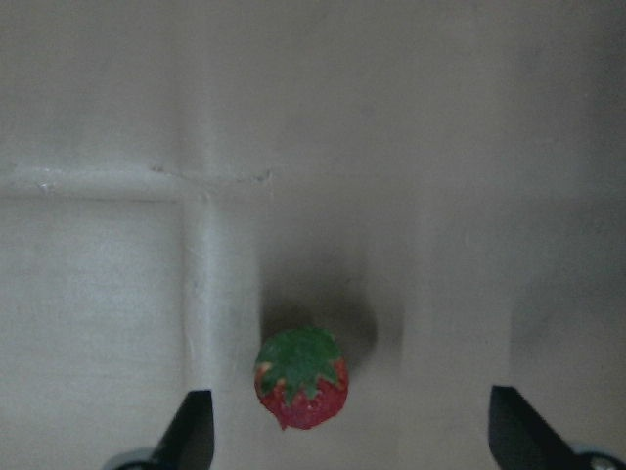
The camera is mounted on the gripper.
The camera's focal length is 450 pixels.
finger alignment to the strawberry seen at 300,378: Left 1.7 cm; up 1.5 cm
